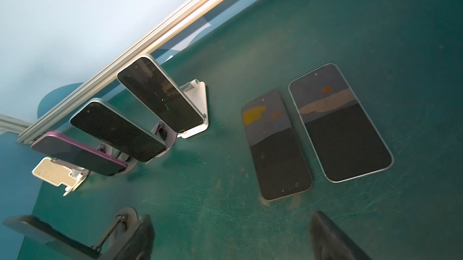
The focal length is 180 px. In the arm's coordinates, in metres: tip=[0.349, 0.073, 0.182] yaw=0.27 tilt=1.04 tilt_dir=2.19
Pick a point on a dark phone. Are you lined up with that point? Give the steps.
Dark phone: at (283, 174)
Going straight down, the gripper lands at: (295, 221)
Gap right in the image ≈ -0.005 m
Gap up in the image ≈ 0.053 m
Image right, in the arm's axes = (cos(yaw), sin(yaw)) = (cos(0.27), sin(0.27)) = (0.964, 0.267)
Image up, in the arm's axes = (-sin(yaw), cos(yaw)) = (-0.267, 0.964)
Move = gap right × image right + gap up × image up = -0.005 × (0.964, 0.267) + 0.053 × (-0.267, 0.964) = (-0.019, 0.050) m
Goal = tip + move = (0.349, 0.073) + (-0.019, 0.050) = (0.330, 0.123) m
Length of the move = √((-0.019)² + 0.050²) = 0.053 m
Lined up (within 0.02 m)? 0.053 ≥ 0.02, so no
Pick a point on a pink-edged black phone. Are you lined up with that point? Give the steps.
Pink-edged black phone: at (54, 144)
Going straight down, the gripper lands at: (295, 221)
Gap right in the image ≈ -0.350 m
Gap up in the image ≈ 0.110 m
Image right, in the arm's axes = (cos(yaw), sin(yaw)) = (cos(0.27), sin(0.27)) = (0.964, 0.267)
Image up, in the arm's axes = (-sin(yaw), cos(yaw)) = (-0.267, 0.964)
Move = gap right × image right + gap up × image up = -0.350 × (0.964, 0.267) + 0.110 × (-0.267, 0.964) = (-0.367, 0.013) m
Goal = tip + move = (0.349, 0.073) + (-0.367, 0.013) = (-0.018, 0.086) m
Length of the move = √((-0.367)² + 0.013²) = 0.367 m
Lined up (within 0.02 m)? 0.367 ≥ 0.02, so no
